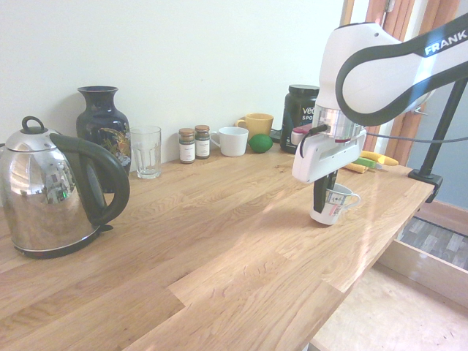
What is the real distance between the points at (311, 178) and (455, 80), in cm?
24.6
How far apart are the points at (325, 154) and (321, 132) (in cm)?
4.1
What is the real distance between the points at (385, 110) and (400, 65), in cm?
5.3
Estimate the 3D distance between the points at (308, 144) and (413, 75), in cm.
18.8
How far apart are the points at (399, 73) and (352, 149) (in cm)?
26.0
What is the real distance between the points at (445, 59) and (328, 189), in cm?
32.3
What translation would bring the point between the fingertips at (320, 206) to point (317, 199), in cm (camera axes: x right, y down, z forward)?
-1.1, -1.7, -1.5
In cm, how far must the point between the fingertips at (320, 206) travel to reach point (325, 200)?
2.6
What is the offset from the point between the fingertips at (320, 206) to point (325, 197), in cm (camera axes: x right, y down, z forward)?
0.1, -2.3, -2.7
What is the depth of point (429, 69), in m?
0.319
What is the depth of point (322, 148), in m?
0.495
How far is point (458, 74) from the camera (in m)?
0.306
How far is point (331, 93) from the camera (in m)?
0.483
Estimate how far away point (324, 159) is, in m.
0.516
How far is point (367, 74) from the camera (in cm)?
35.2
